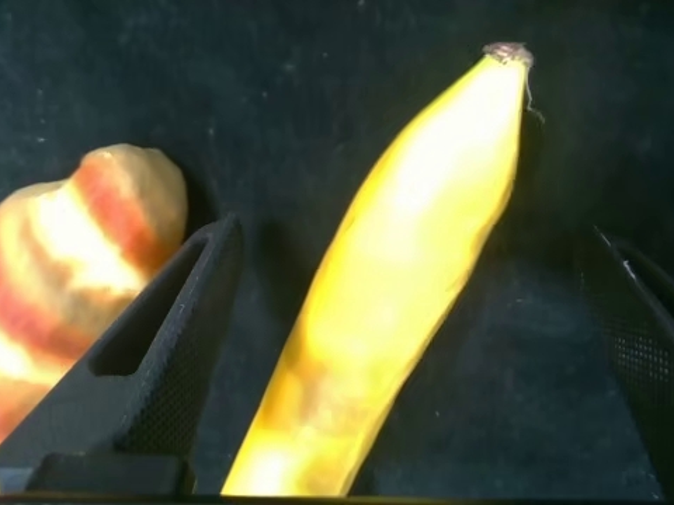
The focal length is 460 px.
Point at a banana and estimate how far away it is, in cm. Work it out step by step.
Location: (392, 293)
Opposite edges: (329, 248), (449, 309)
Size in pixels = sqrt((449 - 329)^2 + (309 - 248)^2) = 135 px
Physical size: about 3.2 cm
Depth = focal length * physical size / size in pixels = 460 * 3.2 / 135 = 10.9 cm
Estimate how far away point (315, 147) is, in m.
0.125
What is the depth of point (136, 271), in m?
0.116
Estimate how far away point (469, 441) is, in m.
0.160
